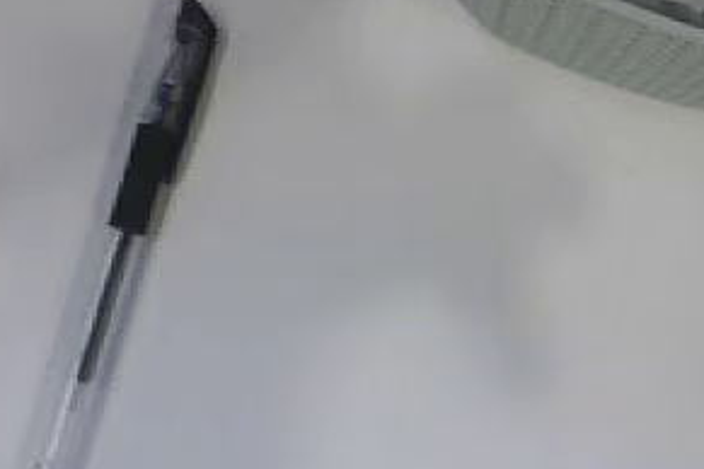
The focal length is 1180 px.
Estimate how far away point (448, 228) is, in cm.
34.0
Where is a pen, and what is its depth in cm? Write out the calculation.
Position in the image: (112, 259)
Opposite edges: (85, 250), (145, 269)
Size in the image = √((145 - 85)² + (269 - 250)²) = 63 px
Physical size ≈ 1.7 cm
Depth = focal length × physical size / size in the image = 1180 × 1.7 / 63 = 31.8 cm
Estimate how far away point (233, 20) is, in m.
0.338
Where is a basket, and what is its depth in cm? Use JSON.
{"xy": [627, 15], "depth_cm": 26.8}
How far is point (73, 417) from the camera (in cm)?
32.6
